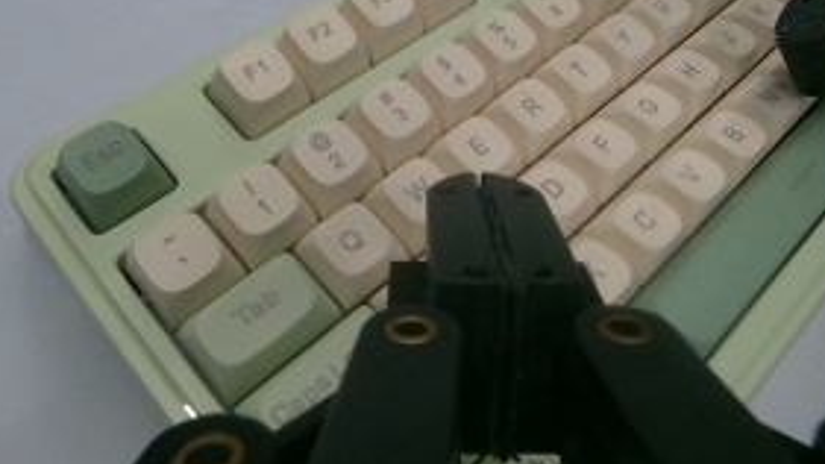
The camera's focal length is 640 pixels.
[request] How broad is the Esc key? Round it. Write numbers in words.
[reply] two centimetres
